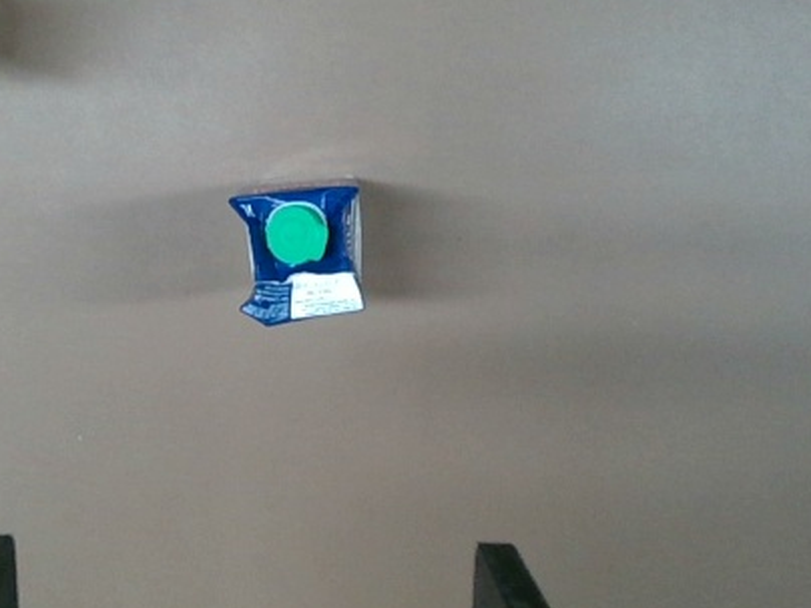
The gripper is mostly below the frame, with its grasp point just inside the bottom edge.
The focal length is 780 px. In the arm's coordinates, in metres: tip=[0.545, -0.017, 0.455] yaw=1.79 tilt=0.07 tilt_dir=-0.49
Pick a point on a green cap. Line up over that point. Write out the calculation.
Green cap: at (296, 223)
Where the gripper would land: (309, 288)
Gap right in the image: about 0.000 m
Gap up in the image: about 0.063 m
Image right, in the arm's axes = (cos(yaw), sin(yaw)) = (cos(1.79), sin(1.79)) = (-0.217, 0.976)
Image up, in the arm's axes = (-sin(yaw), cos(yaw)) = (-0.976, -0.217)
Move = gap right * image right + gap up * image up = 0.000 * (-0.217, 0.976) + 0.063 * (-0.976, -0.217) = (-0.061, -0.014) m
Target = tip + move = (0.545, -0.017) + (-0.061, -0.014) = (0.484, -0.031) m
Distance to move = sqrt((-0.061)^2 + (-0.014)^2) = 0.063 m
Lined up before moving (within 0.02 m)? 0.063 >= 0.02, so no
